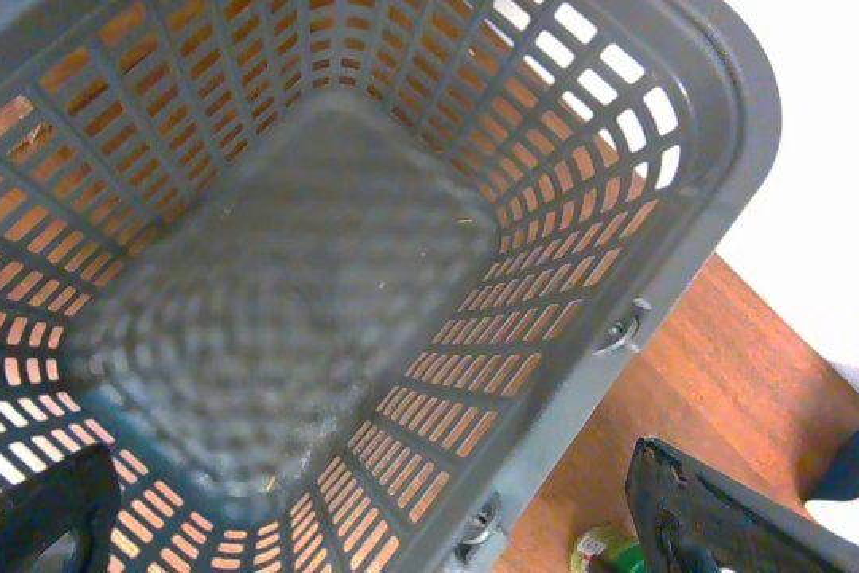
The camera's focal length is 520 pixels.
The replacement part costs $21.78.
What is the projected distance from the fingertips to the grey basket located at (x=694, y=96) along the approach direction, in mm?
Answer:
206 mm
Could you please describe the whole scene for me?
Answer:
A large grey plastic basket with slotted sides fills most of the view, and it looks empty apart from a few tiny specks. It stands on a reddish-brown, wood-look surface, with a bright white area at the upper right. Dark gripper fingers show at the lower corners, and part of a round green item is visible at the bottom edge.
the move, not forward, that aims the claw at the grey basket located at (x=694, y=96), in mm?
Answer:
161 mm right and 45 mm up
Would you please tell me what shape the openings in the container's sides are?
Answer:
They are mostly rectangular with rounded corners.
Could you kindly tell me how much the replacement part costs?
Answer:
The replacement part costs $21.78.
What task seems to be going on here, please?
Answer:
Possibly placing items in a container, though it's unclear.
